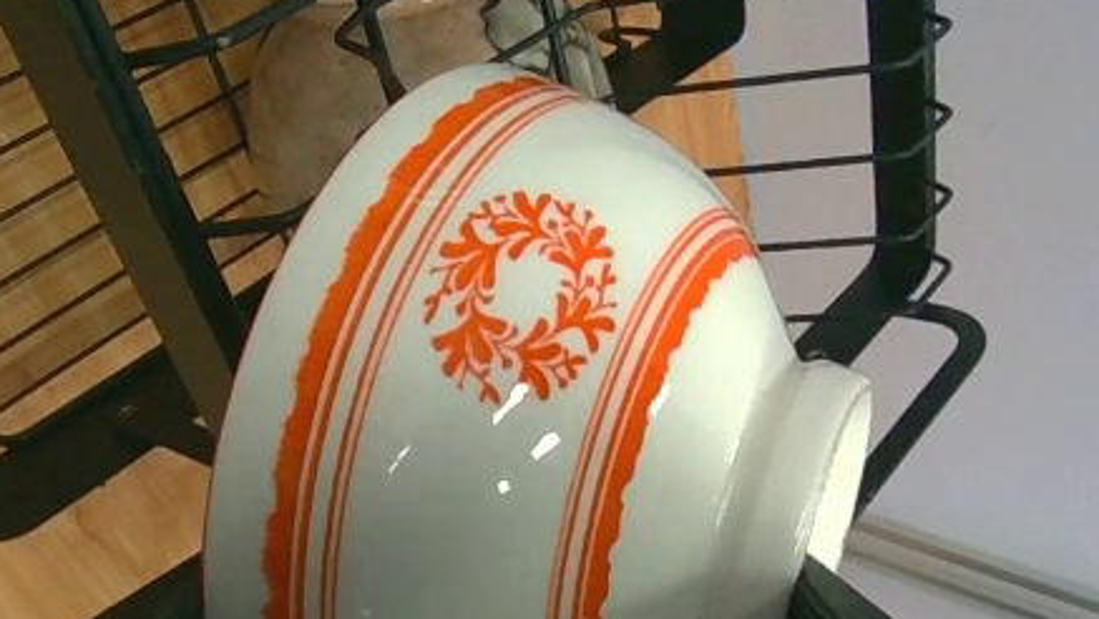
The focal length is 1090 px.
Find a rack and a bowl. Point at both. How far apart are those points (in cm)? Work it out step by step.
Rack: pixel (23, 275), depth ≈ 36.0 cm
Bowl: pixel (541, 456), depth ≈ 11.5 cm
Difference across the image ≈ 18.3 cm
Depth difference = 36.0 - 11.5 = 24.5 cm
Total distance = √(difference across the image² + depth difference²) = √(18.3² + 24.5²) = 30.6 cm
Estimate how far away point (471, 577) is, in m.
0.116
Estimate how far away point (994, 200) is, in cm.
60.8
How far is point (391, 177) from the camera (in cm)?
12.0
